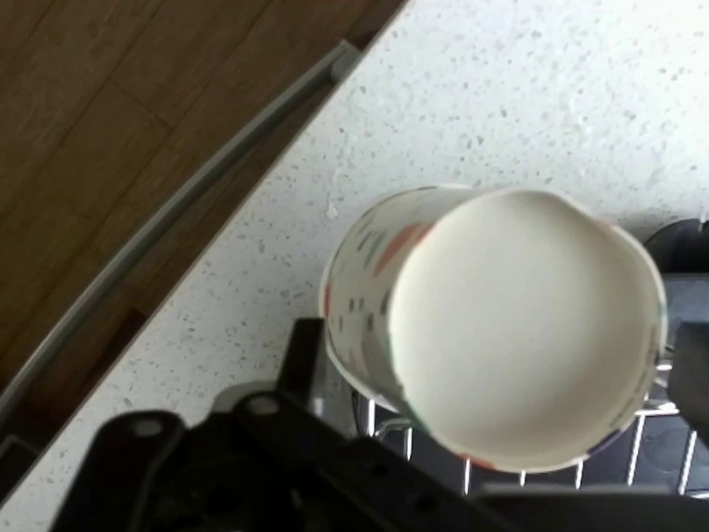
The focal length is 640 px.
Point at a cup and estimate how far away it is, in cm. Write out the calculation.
Location: (494, 312)
Opposite edges: (426, 430), (565, 198)
Apparent span = sqrt((565 - 426)^2 + (430 - 198)^2) = 270 px
Actual span: about 5.7 cm
Depth = focal length * actual span / apparent span = 640 * 5.7 / 270 = 13.5 cm
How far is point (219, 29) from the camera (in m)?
1.148
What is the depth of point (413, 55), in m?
0.303
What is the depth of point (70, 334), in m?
0.420
